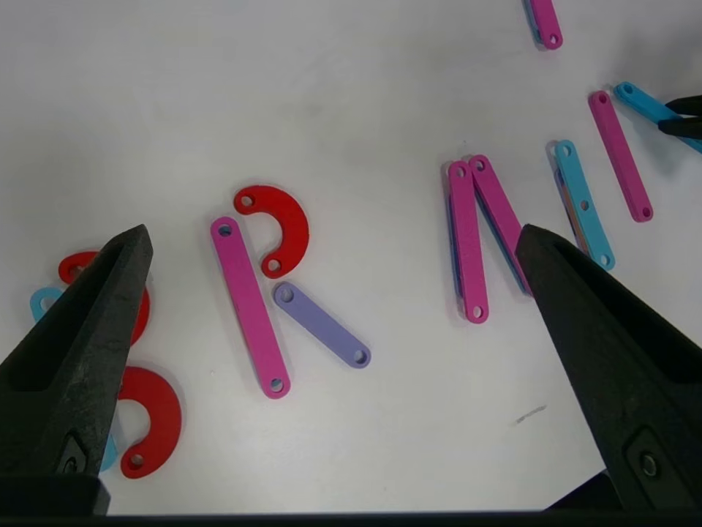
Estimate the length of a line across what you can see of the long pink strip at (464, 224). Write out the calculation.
True size ≈ 13.1 cm
Edge pixels: (457, 161), (477, 323)
Apparent size = √((477 − 457)² + (323 − 161)²) = 163 px
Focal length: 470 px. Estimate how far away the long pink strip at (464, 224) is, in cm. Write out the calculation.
Distance = focal length × true size / apparent size = 470 × 13.1 / 163 = 37.8 cm
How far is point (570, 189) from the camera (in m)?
0.405
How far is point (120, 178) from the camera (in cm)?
32.6
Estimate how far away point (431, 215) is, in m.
0.381
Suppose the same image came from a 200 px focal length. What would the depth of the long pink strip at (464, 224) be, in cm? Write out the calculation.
Distance = focal length × true size / apparent size = 200 × 13.1 / 163 = 16.1 cm
